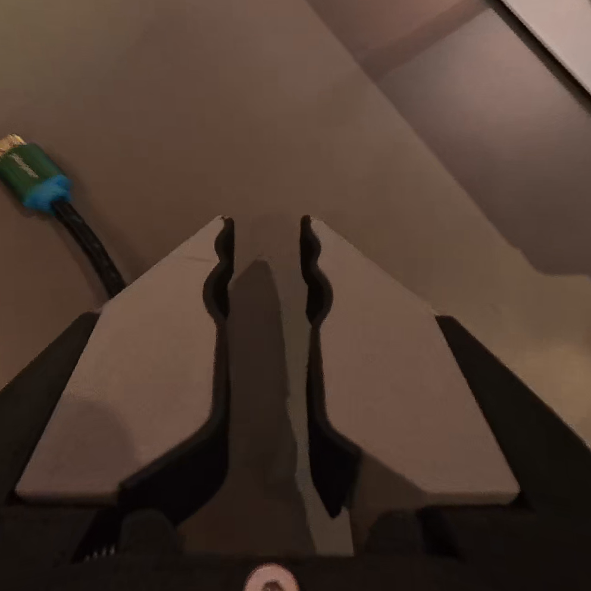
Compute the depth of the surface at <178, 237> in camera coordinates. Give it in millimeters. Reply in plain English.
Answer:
Measured from the camera, the surface at <178, 237> is 185 mm away.
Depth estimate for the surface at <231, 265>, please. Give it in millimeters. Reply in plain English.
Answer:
The surface at <231, 265> is at a depth of 126 mm.
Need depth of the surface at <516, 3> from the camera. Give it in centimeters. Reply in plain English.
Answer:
Measured from the camera, the surface at <516, 3> is 24 cm away.
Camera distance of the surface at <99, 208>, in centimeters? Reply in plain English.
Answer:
The depth of the surface at <99, 208> is 19 cm.
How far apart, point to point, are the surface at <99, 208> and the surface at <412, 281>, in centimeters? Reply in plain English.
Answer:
In the real scene, the surface at <99, 208> and the surface at <412, 281> are separated by 13 cm, point to point.
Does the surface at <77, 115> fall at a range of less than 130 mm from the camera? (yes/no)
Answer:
No
